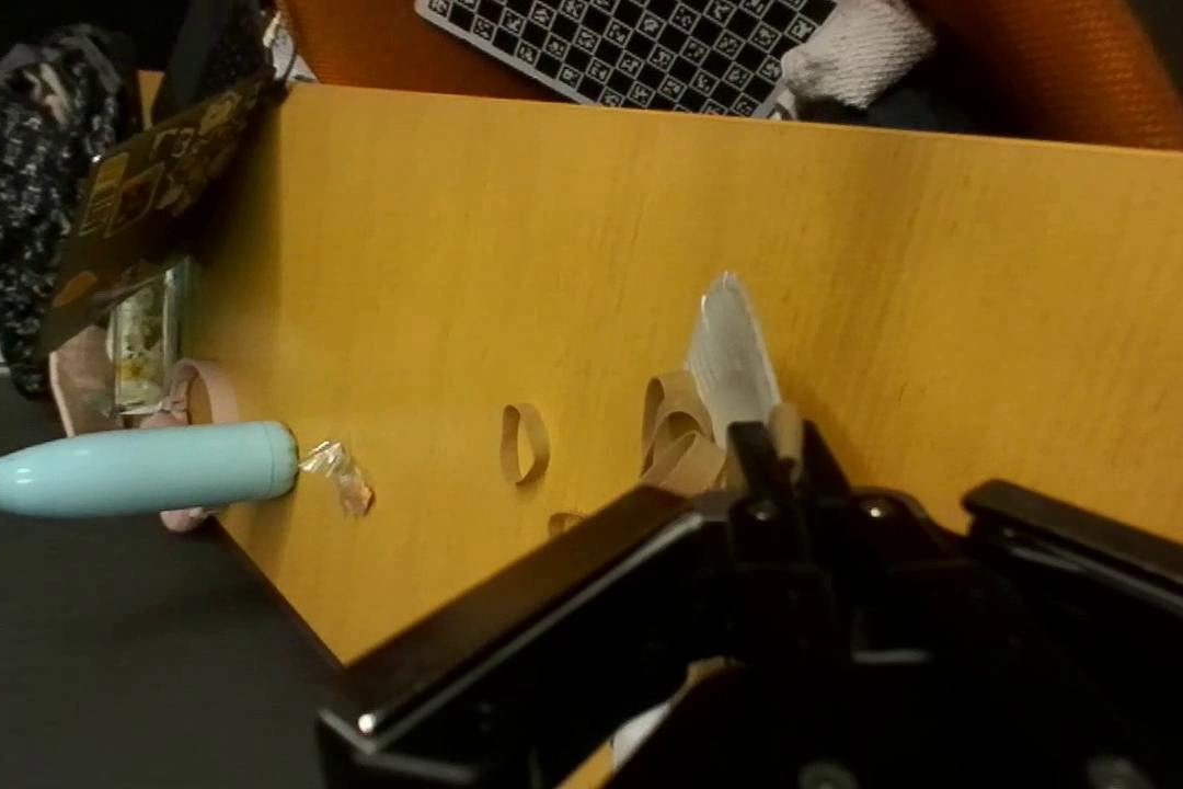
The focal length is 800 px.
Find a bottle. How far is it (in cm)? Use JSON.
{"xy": [121, 472], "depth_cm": 61.0}
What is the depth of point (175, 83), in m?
0.848
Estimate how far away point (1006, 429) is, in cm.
28.9
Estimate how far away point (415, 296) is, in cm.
57.3
